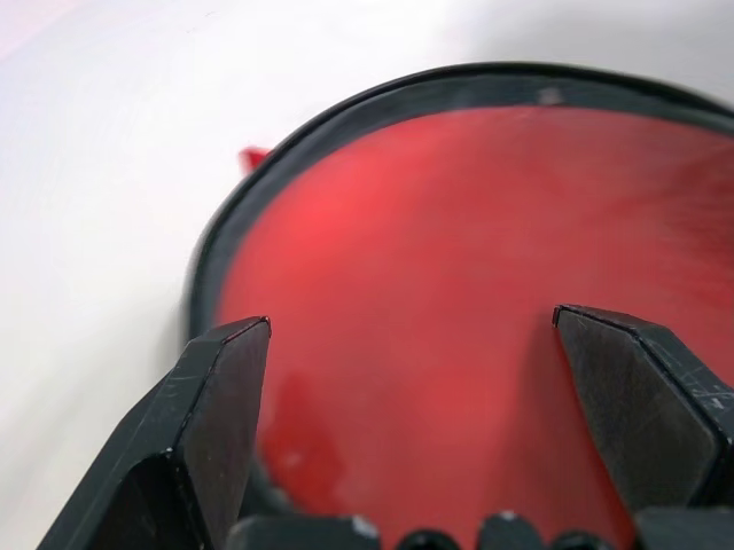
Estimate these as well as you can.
For the point at <182, 434> versus the point at <413, 205>, the deeper object is the point at <413, 205>.
In camera coordinates, the point at <724, 130> has a depth of 130 millimeters.
The range from the camera to the point at <274, 480> is 93 millimeters.
